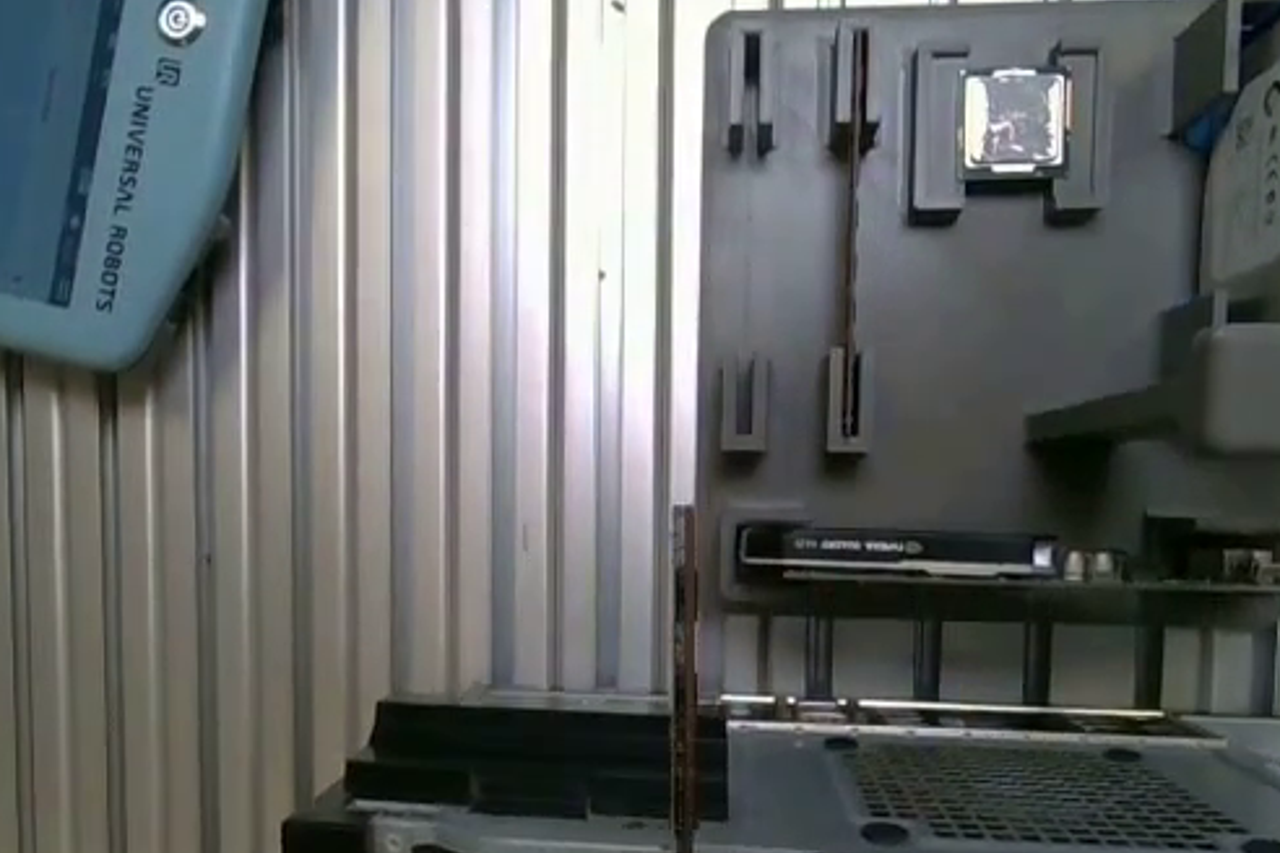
The processor chip — how wide is it in reality?
A. 20 mm B. 35 mm
B. 35 mm
what is distance of the processor chip to the camera
A. 579 mm B. 343 mm C. 203 mm
B. 343 mm
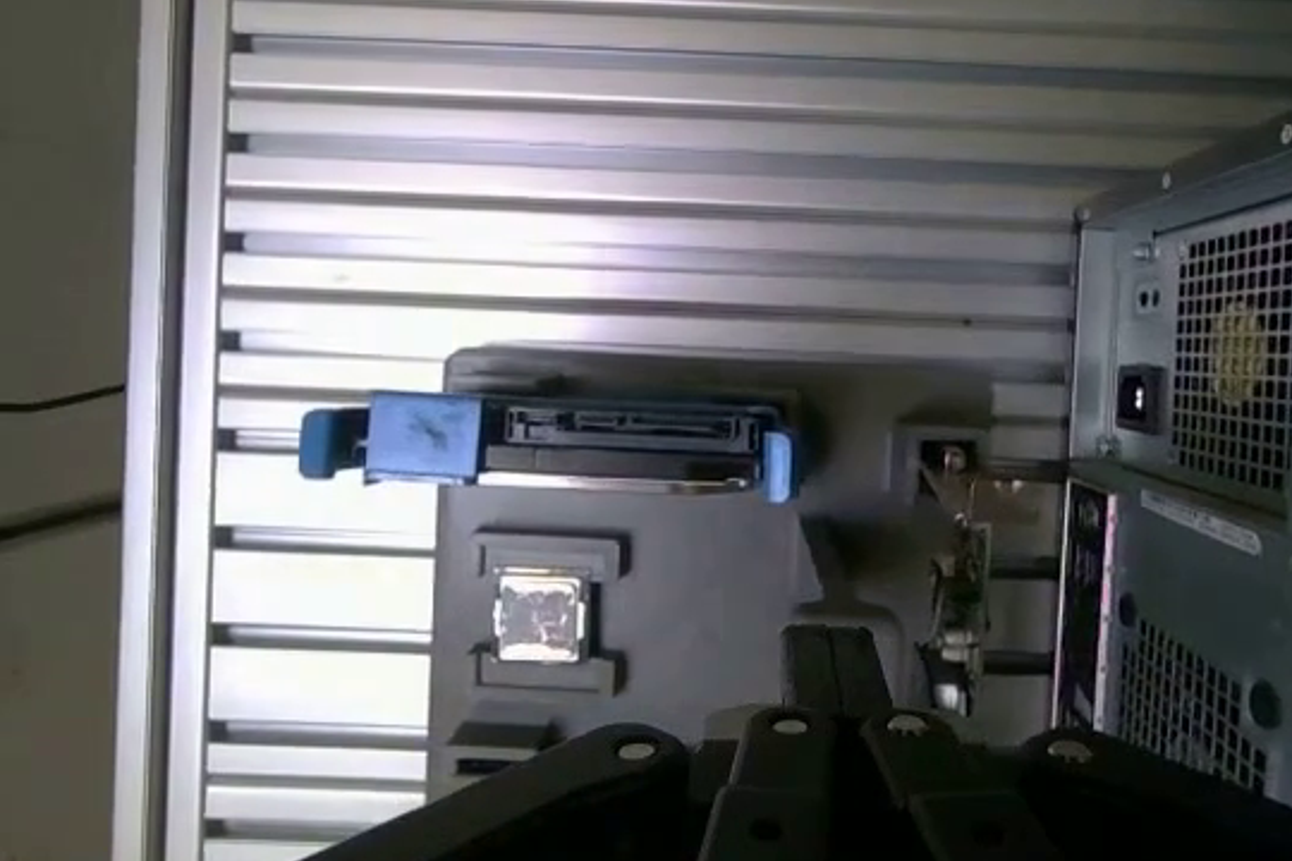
what is distance of the processor chip to the camera
A. 361 mm B. 166 mm
A. 361 mm
